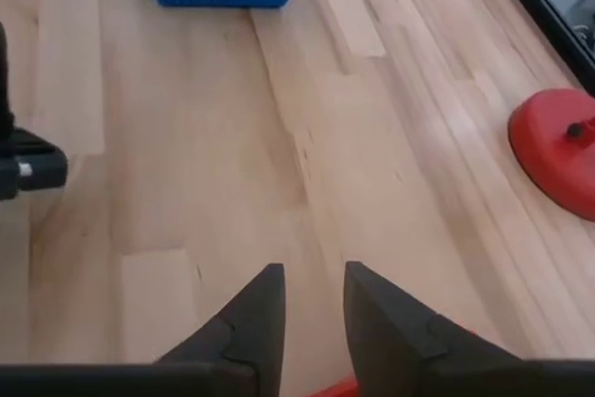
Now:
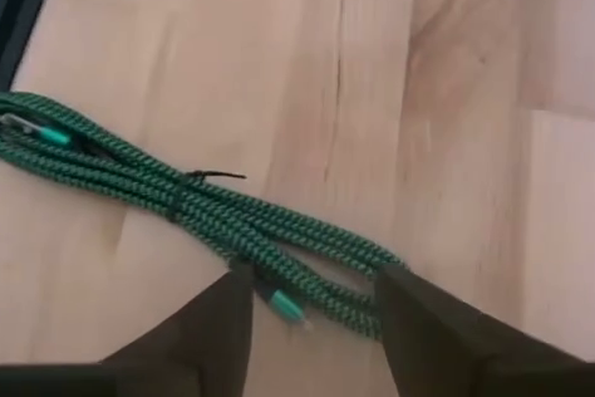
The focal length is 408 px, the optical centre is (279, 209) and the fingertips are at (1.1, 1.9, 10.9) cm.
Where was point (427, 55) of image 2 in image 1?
[44, 242]
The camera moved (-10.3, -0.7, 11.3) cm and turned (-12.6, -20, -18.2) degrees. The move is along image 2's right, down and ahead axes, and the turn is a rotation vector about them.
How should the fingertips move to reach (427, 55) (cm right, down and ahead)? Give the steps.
Same point in image 1: (44, 242)
Lens distortion: small
Without the rotation = (44, 242) rotated by (12.6, 20, 18.2) degrees = (218, 107)
Disparity in x = 218 - 427 = -209 px
Pixels from centre = 218 - 279 = -61 px
Depth = (focal length × move right - pixels from centre × move ahead) / disparity = (408 × (-10.3) - (-61) × 11.3) / (-209) = (-4202.4 - (-689.3)) / (-209) = -3513.1 / (-209) = 16.8 cm
Right of the camera = (x - centre x) × depth / focal length = (427 - 279) × 16.8 / 408 = 6.1 cm
Down from the camera = (y - centre y) × depth / focal length = (55 - 209) × 16.8 / 408 = -6.3 cm
From the fingertips = (right, down, depth) - fingertips = (6.1, -6.3, 16.8) - (1.1, 1.9, 10.9) = (5.0, -8.2, 5.9) cm
Would closing now pinch that exact spot? no
